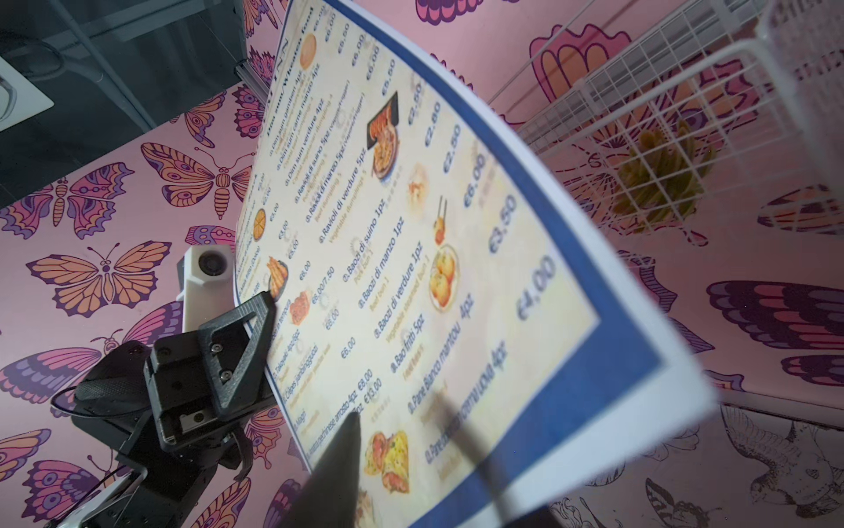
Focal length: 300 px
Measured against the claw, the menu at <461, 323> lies right.
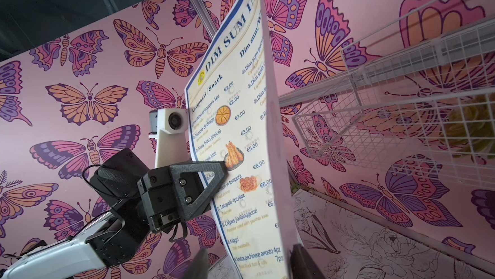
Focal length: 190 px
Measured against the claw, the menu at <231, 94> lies left.
